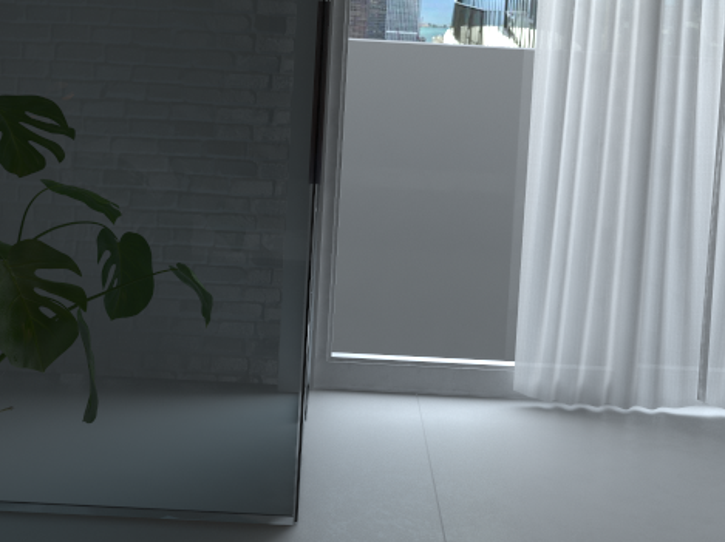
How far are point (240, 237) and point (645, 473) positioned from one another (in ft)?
4.68

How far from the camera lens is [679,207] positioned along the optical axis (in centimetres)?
441

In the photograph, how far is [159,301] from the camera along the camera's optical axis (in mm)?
3290

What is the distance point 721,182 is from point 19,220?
7.55 feet

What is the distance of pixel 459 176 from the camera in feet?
14.8

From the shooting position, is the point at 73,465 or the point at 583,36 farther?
the point at 583,36

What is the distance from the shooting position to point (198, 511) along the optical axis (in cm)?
338

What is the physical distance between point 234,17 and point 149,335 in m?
0.79

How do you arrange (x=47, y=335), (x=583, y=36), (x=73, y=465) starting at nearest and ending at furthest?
(x=47, y=335) < (x=73, y=465) < (x=583, y=36)

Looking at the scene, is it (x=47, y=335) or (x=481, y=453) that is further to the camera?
(x=481, y=453)

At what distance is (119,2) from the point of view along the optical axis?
3.15m

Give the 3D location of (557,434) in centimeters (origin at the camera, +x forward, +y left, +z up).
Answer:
(424, -59, -49)

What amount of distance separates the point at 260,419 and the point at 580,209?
1.54 meters

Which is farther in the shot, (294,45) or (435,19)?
(435,19)

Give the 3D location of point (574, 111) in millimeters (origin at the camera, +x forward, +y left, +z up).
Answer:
(4348, -678, 510)

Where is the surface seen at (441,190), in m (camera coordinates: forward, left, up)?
(4.52, -0.26, 0.27)

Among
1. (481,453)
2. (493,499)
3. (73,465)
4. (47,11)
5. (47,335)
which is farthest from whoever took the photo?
(481,453)

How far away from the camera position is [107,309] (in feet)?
9.84

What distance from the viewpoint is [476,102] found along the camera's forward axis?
4462mm

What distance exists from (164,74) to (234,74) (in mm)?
164

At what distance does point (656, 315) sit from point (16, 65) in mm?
2269

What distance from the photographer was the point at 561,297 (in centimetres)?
445

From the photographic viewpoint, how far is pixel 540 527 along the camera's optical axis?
347 cm
